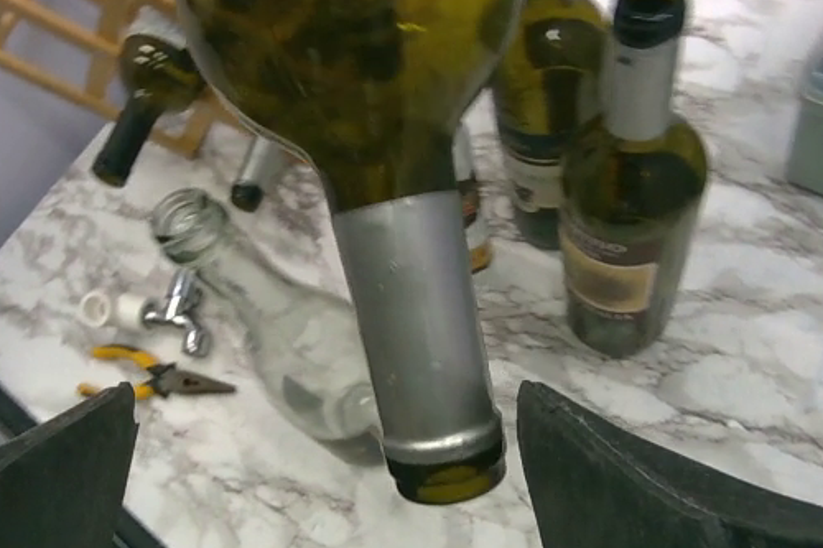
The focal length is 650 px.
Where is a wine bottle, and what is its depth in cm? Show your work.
Pixel: (634, 163)
Edges: (569, 146), (705, 182)
Span in the image = sqrt((705 - 569)^2 + (182 - 146)^2) = 141 px
True span ≈ 6.7 cm
Depth = focal length * true span / span in the image = 650 * 6.7 / 141 = 30.9 cm
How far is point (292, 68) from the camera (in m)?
0.13
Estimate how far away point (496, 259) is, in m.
0.54
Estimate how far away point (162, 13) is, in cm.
51.2
